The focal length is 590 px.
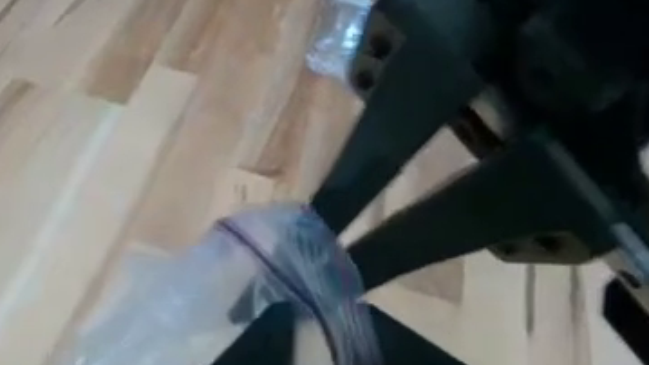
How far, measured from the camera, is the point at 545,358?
0.38 meters

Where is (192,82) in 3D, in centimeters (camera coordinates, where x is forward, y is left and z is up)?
(46.0, 10.5, 7.9)

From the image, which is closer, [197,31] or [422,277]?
[422,277]

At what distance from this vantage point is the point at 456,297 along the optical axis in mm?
393

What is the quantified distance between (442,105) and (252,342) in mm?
69

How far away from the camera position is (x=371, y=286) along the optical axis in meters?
0.13

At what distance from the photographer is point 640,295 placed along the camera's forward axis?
0.14m

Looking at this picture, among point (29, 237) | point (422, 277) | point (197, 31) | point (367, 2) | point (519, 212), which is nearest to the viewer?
point (519, 212)

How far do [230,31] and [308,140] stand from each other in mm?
133

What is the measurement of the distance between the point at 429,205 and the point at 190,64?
37.8 cm

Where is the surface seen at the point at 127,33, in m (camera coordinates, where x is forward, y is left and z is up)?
(0.477, 0.163, 0.123)

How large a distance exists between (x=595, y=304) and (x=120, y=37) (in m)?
0.41

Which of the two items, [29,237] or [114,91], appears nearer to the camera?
[29,237]

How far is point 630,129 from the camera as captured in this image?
128 millimetres

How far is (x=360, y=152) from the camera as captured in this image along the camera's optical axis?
0.439ft

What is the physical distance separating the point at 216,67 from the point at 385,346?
420 mm

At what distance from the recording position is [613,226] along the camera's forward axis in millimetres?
125

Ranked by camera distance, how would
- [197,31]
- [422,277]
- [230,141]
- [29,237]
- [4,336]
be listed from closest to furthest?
[4,336] < [29,237] < [422,277] < [230,141] < [197,31]

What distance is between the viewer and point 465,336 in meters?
0.38

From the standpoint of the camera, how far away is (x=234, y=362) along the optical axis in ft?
0.25

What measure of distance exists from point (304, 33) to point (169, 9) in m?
0.12

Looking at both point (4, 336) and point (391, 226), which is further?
point (4, 336)

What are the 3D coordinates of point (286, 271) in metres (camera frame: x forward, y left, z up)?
(0.123, 0.008, -0.019)
